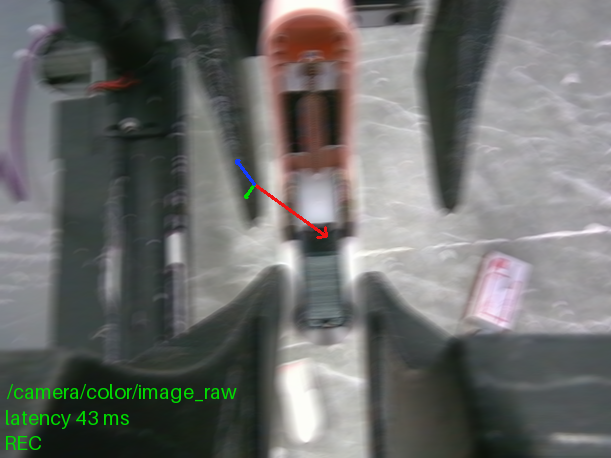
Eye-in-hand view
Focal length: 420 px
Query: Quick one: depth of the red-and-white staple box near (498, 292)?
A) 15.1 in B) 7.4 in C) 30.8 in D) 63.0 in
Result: A) 15.1 in
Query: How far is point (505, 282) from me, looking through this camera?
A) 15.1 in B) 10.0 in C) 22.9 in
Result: A) 15.1 in
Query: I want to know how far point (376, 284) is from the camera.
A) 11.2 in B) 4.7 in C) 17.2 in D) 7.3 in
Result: B) 4.7 in
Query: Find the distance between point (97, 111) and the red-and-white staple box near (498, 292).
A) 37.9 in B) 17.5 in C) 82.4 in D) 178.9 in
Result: B) 17.5 in
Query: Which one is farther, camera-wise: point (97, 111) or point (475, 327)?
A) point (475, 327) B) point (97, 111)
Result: B) point (97, 111)
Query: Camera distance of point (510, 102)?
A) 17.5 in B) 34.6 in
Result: A) 17.5 in
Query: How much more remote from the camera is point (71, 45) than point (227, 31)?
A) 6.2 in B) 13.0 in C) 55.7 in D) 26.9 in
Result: B) 13.0 in
